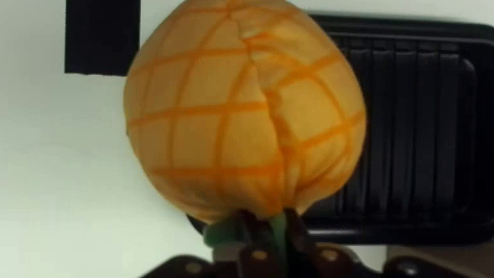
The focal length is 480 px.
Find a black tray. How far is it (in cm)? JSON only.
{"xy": [432, 192], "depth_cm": 34.8}
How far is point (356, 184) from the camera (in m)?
0.339
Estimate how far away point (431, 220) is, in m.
0.338
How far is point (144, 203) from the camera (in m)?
0.331
